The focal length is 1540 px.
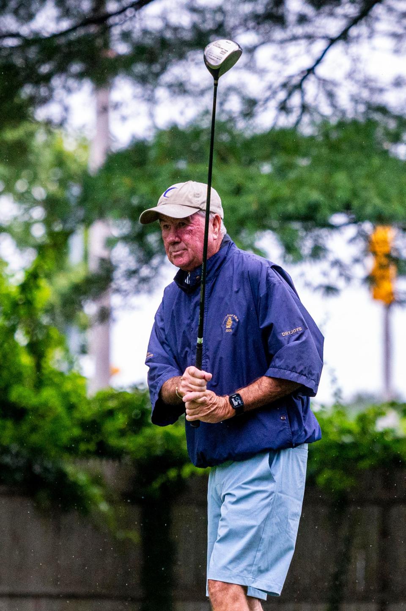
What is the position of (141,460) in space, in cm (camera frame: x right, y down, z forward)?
(-35, 89, 891)

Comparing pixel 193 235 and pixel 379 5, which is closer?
pixel 193 235

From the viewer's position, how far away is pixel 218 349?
5.24 meters

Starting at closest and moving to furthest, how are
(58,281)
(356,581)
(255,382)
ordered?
(255,382), (356,581), (58,281)

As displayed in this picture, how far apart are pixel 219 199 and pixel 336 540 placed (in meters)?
3.57

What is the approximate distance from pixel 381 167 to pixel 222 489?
4.21 m

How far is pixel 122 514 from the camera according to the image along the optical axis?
29.1 ft

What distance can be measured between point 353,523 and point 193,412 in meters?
4.10

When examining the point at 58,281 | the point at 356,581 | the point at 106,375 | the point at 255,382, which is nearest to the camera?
the point at 255,382

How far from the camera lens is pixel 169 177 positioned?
365 inches

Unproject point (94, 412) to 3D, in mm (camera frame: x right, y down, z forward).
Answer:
(-636, 624, 9047)

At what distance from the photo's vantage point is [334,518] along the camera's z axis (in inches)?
347

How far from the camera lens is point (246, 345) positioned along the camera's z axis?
525 centimetres

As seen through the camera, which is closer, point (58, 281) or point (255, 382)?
point (255, 382)

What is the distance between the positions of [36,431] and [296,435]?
4.07 m

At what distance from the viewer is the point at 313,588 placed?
8672 millimetres

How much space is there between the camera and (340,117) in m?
9.58

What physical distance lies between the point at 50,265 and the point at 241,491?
4805 mm

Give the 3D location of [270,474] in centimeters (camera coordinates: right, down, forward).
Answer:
(22, 56, 510)

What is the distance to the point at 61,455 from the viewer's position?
9.03m

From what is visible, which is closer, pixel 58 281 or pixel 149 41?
pixel 149 41

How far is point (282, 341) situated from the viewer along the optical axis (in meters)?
5.02

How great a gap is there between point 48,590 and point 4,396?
3.79 feet
